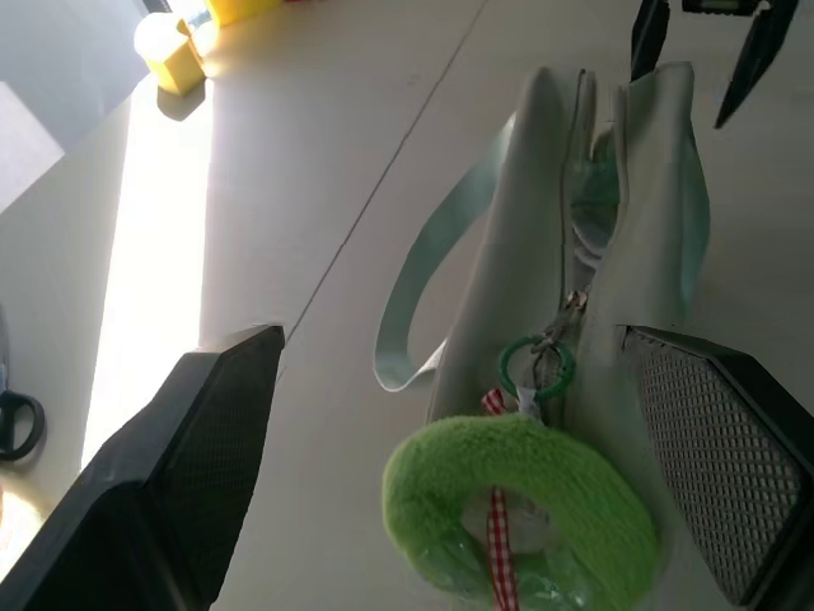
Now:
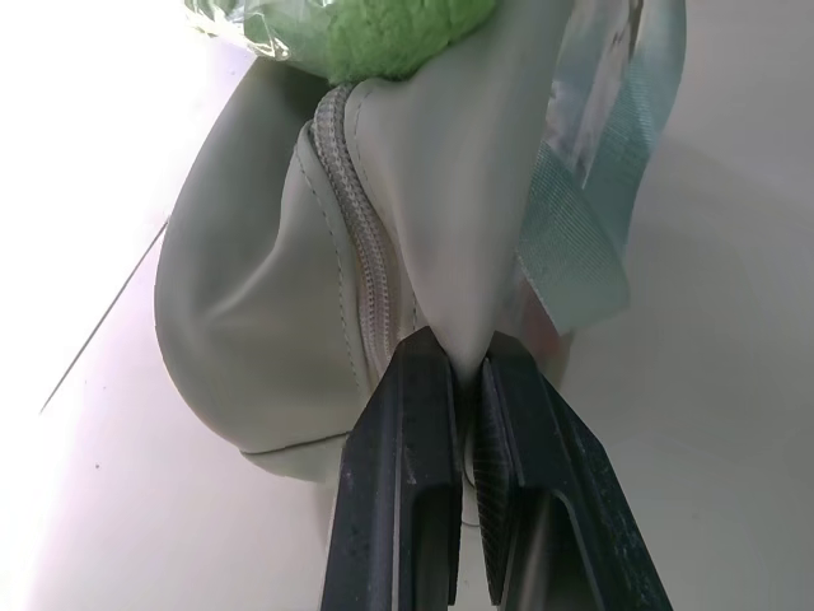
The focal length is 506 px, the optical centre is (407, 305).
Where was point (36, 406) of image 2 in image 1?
hidden
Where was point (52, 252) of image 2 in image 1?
[201, 341]
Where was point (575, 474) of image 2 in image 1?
on the gripper
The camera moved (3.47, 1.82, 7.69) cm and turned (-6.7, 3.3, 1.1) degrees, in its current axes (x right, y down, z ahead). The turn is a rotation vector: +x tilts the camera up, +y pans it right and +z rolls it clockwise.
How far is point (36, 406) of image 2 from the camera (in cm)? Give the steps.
Match in image 1: hidden, so can't triangulate
Estimated depth: about 25.5 cm
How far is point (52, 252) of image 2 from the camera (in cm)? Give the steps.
Match in image 1: (201, 341)
Lens distortion: small
Without the rotation = (201, 341) rotated by (6.7, -3.3, -1.1) degrees = (167, 286)
Parallax in x = 167 - 52 = 115 px
Pixels from centre = 167 - 407 = -240 px
Depth = (focal length * move right - pixels from centre * move ahead) / parallax = (506 * 3.47 - (-240) * 7.69) / 115 = (1755.82 - (-1845.6)) / 115 = 3601.42 / 115 = 31.3 cm
